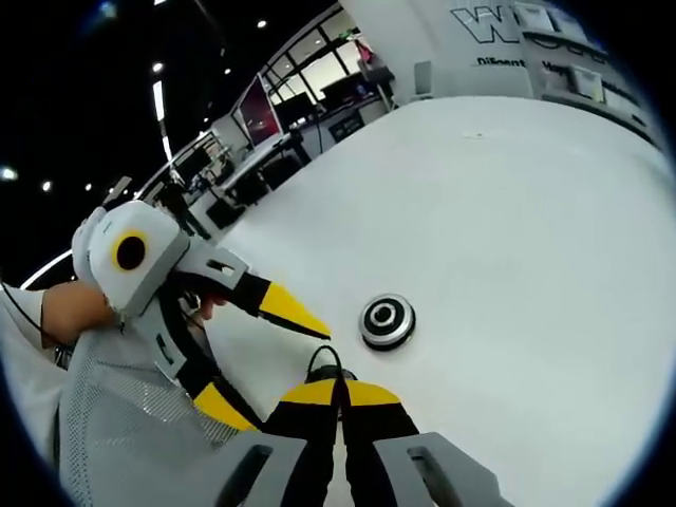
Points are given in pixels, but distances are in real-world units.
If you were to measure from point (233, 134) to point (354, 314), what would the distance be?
5.624m

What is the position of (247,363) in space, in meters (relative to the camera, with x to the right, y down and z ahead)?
(-0.101, 0.102, 0.211)

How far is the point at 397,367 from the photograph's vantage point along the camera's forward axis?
0.483 ft

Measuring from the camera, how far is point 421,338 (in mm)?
154

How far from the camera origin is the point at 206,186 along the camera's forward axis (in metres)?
3.101

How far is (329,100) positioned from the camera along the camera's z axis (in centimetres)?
199.0

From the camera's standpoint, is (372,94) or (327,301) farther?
(372,94)

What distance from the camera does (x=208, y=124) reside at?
3621 millimetres

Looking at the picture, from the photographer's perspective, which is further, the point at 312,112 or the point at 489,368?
the point at 312,112

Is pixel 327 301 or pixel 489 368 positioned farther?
pixel 327 301

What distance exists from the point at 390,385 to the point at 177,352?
149 mm

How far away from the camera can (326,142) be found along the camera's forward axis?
1.819 meters

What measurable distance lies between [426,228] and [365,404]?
0.649ft

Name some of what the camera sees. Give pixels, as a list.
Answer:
- thin black rubber ring (322, 358)

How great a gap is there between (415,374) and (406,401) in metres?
0.021

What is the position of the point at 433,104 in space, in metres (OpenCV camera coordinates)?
(0.377, -0.676, 0.665)

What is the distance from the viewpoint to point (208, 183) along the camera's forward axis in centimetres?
309.5

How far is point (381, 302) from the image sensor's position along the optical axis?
16.8 centimetres
